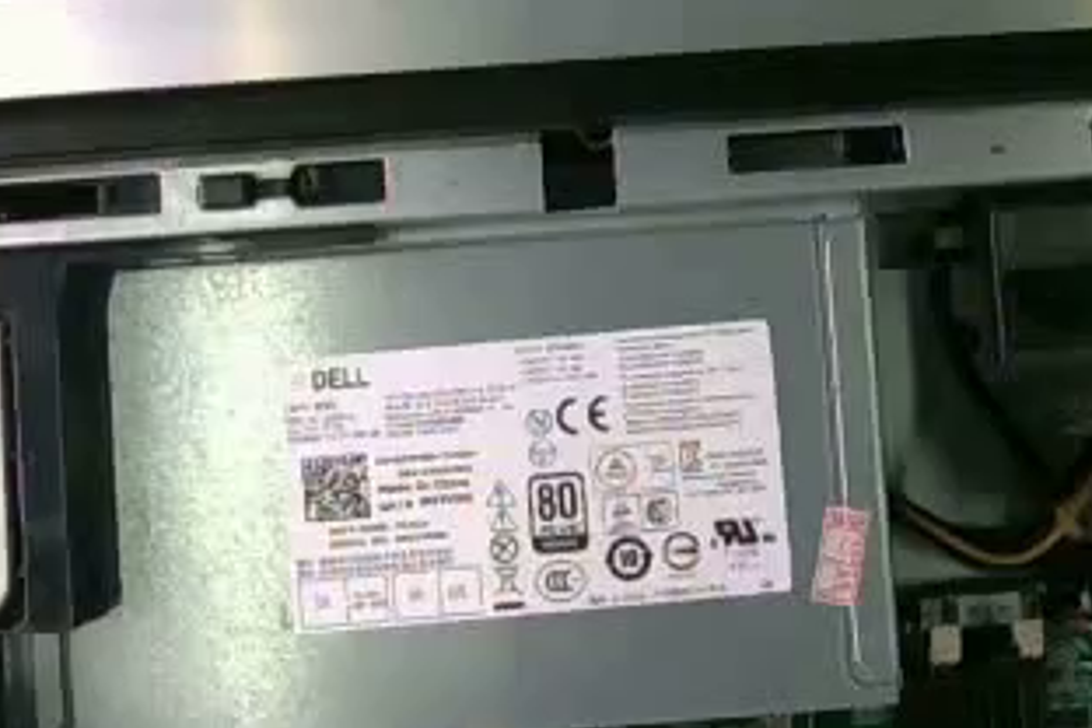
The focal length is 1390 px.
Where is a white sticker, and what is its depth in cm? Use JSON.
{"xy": [568, 470], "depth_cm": 21.6}
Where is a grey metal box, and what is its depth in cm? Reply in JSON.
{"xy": [194, 670], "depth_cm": 21.4}
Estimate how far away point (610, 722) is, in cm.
21.5
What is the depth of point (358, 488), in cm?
21.5
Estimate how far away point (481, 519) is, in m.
0.216
